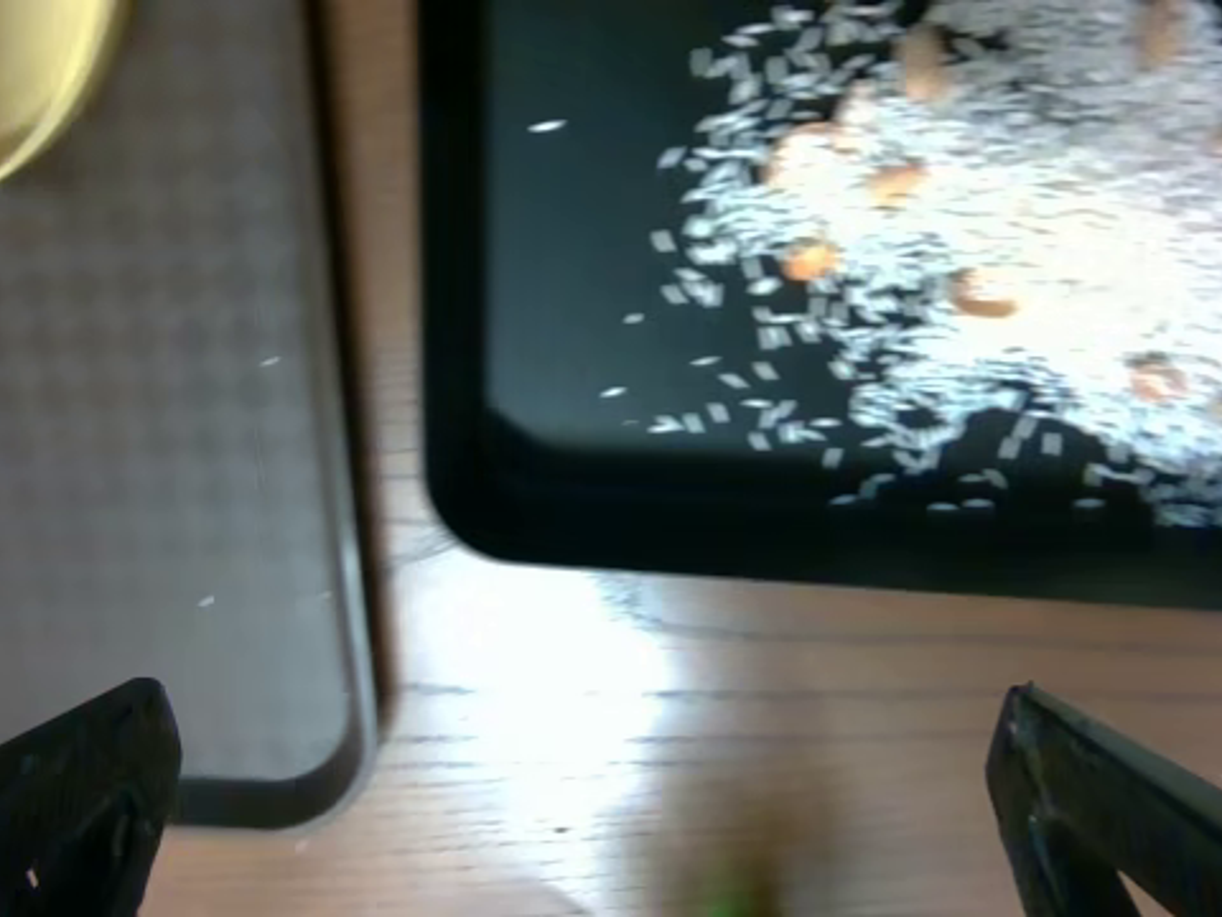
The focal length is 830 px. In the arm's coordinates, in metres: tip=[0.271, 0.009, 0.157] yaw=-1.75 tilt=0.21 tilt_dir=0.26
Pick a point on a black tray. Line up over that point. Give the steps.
Black tray: pixel (561, 487)
Going straight down, the gripper lands at: (625, 442)
Gap right in the image ≈ -0.020 m
Gap up in the image ≈ -0.016 m
Image right, in the arm's axes = (cos(yaw), sin(yaw)) = (cos(-1.75), sin(-1.75)) = (-0.178, -0.984)
Image up, in the arm's axes = (-sin(yaw), cos(yaw)) = (0.984, -0.178)
Move = gap right · image right + gap up · image up = -0.020 · (-0.178, -0.984) + (-0.016) · (0.984, -0.178) = (-0.012, 0.023) m
Target = tip + move = (0.271, 0.009) + (-0.012, 0.023) = (0.259, 0.032) m
Distance to move = √((-0.012)² + 0.023²) = 0.026 m
Already lined up (within 0.02 m)? 0.026 ≥ 0.02, so no
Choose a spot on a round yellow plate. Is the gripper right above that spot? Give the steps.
Round yellow plate: pixel (1, 59)
Going straight down, the gripper lands at: (625, 442)
Gap right in the image ≈ -0.186 m
Gap up in the image ≈ 0.112 m
Image right, in the arm's axes = (cos(yaw), sin(yaw)) = (cos(-1.75), sin(-1.75)) = (-0.178, -0.984)
Image up, in the arm's axes = (-sin(yaw), cos(yaw)) = (0.984, -0.178)
Move = gap right · image right + gap up · image up = -0.186 · (-0.178, -0.984) + 0.112 · (0.984, -0.178) = (0.143, 0.163) m
Target = tip + move = (0.271, 0.009) + (0.143, 0.163) = (0.414, 0.172) m
Distance to move = √(0.143² + 0.163²) = 0.217 m
Lined up (within 0.02 m)? 0.217 ≥ 0.02, so no
